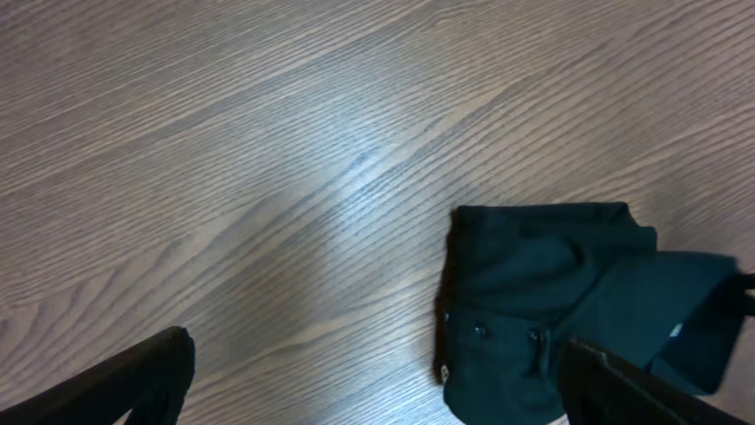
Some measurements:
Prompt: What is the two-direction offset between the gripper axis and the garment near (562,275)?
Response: right by 5.7 inches; down by 4.1 inches

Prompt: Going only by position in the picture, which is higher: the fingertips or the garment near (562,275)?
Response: the garment near (562,275)

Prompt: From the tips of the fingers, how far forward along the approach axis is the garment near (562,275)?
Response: ~7.0 inches

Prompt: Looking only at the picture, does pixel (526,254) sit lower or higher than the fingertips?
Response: higher

